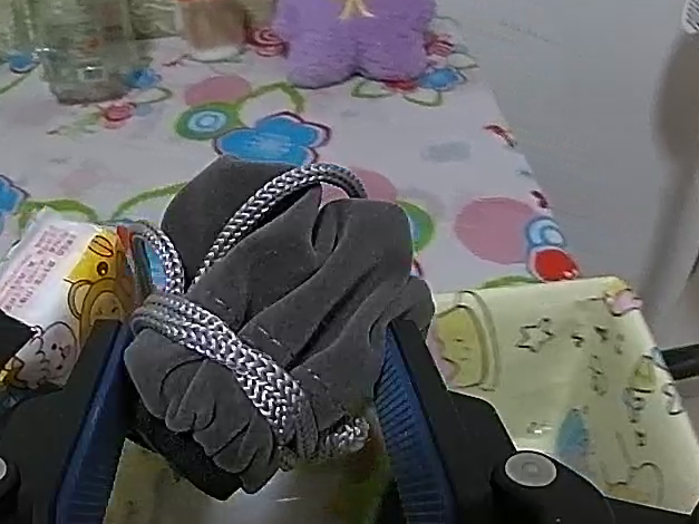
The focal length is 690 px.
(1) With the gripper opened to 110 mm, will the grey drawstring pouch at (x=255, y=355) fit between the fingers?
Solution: yes
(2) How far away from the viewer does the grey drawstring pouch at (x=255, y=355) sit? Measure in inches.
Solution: 4.3 in
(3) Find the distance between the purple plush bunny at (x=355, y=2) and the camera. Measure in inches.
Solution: 21.7 in
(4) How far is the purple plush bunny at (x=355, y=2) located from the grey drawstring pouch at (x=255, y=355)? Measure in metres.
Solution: 0.481 m
